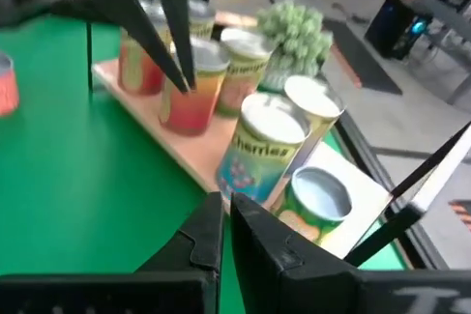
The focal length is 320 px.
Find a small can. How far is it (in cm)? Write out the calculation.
Position in the image: (187, 109)
Edge pixels: (177, 133), (207, 41)
Apparent size = √((207 − 177)² + (133 − 41)²) = 97 px
Physical size ≈ 10.9 cm
Depth = focal length × physical size / apparent size = 320 × 10.9 / 97 = 36.0 cm
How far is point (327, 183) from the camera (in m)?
0.309
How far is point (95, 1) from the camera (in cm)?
16.4
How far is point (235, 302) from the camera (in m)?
0.306
